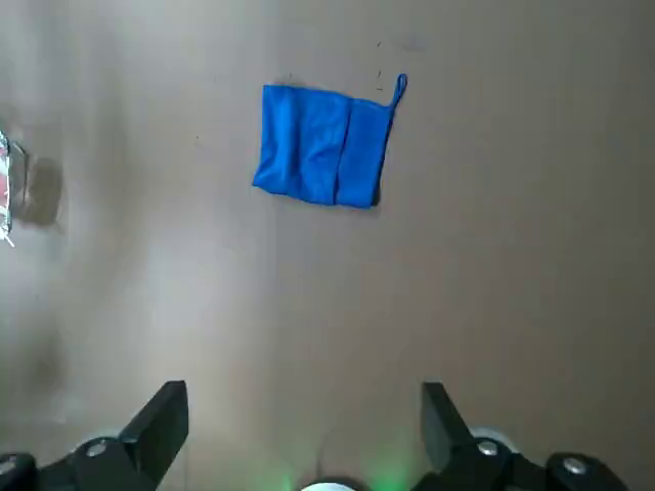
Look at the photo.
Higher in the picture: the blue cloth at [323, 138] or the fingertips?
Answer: The blue cloth at [323, 138].
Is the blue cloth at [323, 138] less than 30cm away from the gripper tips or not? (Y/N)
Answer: N.
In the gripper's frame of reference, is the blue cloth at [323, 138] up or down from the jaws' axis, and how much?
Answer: Up 15.7cm.
